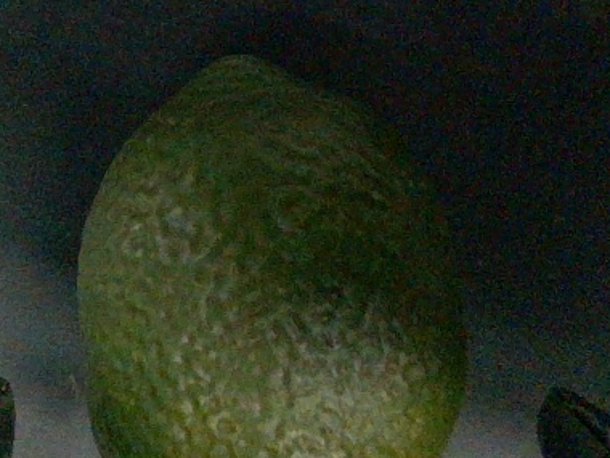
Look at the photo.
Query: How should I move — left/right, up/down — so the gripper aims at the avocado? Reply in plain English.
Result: Translate 0.2 cm left and 2.3 cm up.
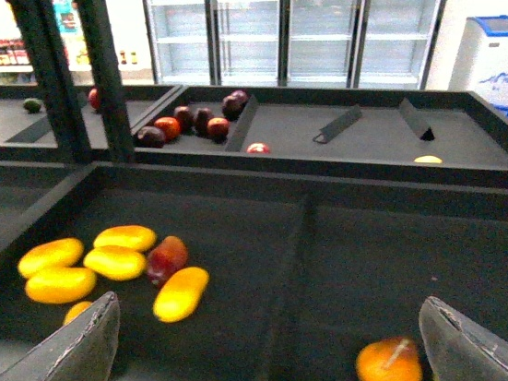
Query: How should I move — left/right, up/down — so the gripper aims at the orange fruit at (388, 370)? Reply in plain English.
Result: Translate 17.8 cm right and 31.4 cm down.
